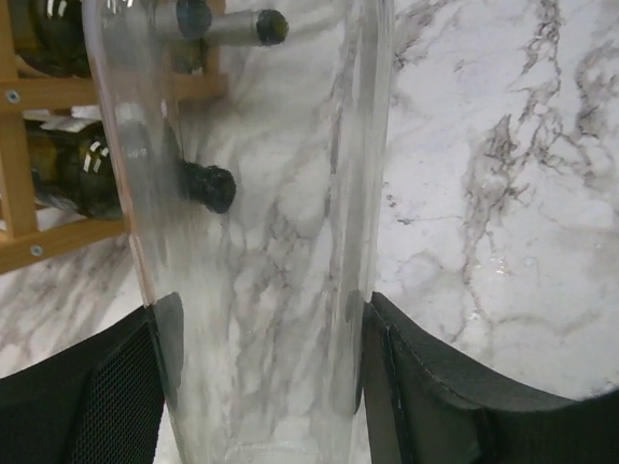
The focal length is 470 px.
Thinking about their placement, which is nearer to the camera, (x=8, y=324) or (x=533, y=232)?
(x=533, y=232)

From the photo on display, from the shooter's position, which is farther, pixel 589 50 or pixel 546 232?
pixel 589 50

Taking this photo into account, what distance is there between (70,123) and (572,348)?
1.159ft

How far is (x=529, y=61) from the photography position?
0.36m

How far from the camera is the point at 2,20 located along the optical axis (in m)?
0.29

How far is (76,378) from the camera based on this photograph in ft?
0.26

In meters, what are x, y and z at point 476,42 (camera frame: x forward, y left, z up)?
(0.392, -0.137, 0.156)

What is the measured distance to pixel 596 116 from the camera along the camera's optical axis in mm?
321

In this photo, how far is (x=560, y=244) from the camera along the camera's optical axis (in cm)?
28.6

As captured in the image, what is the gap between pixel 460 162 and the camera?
0.34 meters

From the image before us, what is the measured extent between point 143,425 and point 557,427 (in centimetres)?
8.8

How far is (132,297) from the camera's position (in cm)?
38.1

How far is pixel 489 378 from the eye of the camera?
8.4 centimetres

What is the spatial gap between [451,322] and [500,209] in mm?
84

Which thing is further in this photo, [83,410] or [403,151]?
[403,151]

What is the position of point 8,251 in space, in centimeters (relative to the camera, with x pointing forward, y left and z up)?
(30.3, 20.3, -1.3)

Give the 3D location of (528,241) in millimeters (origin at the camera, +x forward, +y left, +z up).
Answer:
(294, -135, -6)

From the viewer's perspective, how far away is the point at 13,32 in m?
0.30

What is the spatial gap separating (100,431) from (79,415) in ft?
0.03

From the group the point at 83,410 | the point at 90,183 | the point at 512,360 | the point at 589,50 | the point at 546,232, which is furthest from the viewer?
the point at 589,50

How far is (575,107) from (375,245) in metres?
0.17

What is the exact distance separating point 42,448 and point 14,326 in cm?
42.9

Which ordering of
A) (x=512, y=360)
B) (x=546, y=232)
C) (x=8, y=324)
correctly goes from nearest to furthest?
(x=512, y=360), (x=546, y=232), (x=8, y=324)
